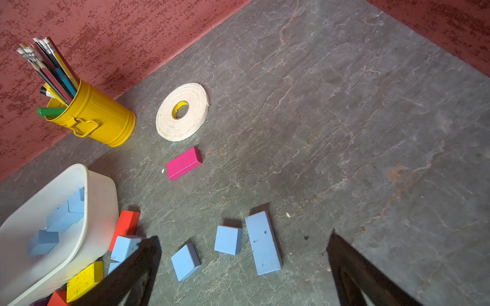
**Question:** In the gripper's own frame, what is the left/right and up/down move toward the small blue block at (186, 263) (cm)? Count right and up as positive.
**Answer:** [-7.5, -14.0]

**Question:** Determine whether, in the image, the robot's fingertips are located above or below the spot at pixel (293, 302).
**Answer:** Above

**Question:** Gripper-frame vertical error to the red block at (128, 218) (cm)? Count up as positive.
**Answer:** -13.9

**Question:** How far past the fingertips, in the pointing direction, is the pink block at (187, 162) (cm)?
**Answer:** 18.6

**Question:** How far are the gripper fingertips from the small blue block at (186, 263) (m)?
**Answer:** 0.177

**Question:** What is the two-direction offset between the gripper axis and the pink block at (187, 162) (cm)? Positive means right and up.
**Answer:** [-9.2, -5.7]

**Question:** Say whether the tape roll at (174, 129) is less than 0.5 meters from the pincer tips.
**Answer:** Yes

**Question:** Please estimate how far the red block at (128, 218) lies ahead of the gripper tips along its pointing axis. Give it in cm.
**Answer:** 14.8

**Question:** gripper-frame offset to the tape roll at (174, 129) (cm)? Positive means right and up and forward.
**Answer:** [-13.3, -2.7, 25.1]

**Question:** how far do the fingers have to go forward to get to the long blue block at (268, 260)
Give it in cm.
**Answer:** 6.1

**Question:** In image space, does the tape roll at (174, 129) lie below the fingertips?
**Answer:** No

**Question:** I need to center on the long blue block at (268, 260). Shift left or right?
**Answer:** right

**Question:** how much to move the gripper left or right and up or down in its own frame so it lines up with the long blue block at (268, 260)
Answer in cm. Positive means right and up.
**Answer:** [2.9, -10.6]

